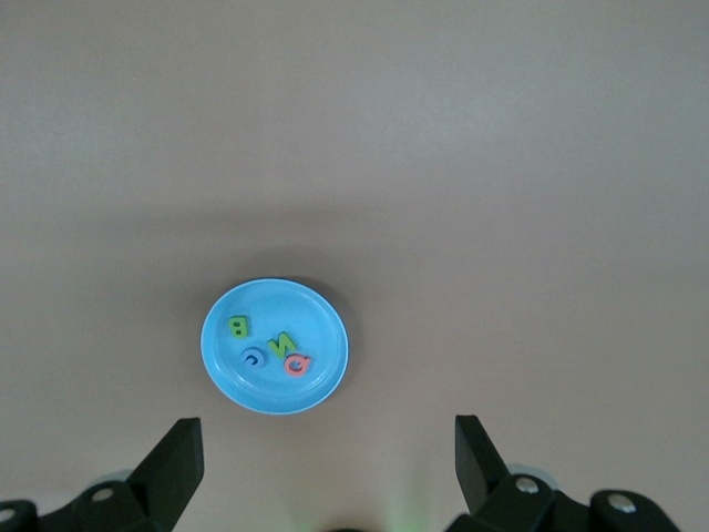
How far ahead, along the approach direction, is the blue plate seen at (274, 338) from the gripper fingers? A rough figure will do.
approximately 42 centimeters

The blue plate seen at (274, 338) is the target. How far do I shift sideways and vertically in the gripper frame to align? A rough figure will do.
left: 10 centimeters / down: 9 centimeters

